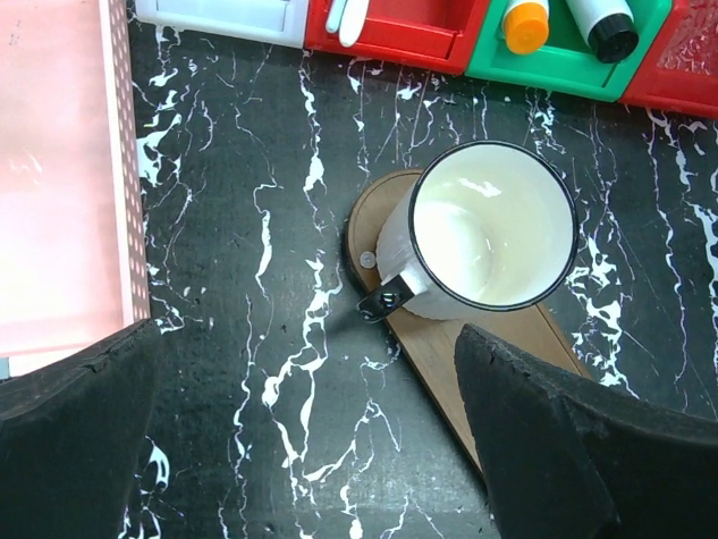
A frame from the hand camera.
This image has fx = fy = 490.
distance between the surface at 420,480 and the wooden tray at 436,352 (cm):
9.2
the wooden tray at 436,352 distance from viewpoint (cm):
33.3
the pink basket at 15,225 depth from viewpoint (cm):
32.3
the surface at 90,337 z distance from camera (cm):
32.1
range to the surface at 399,158 (cm):
38.1
the surface at 420,480 distance to camera (cm):
34.3
distant one of the surface at 287,511, the surface at 510,393:
surface at 287,511
camera range to the surface at 364,246 (cm):
33.7
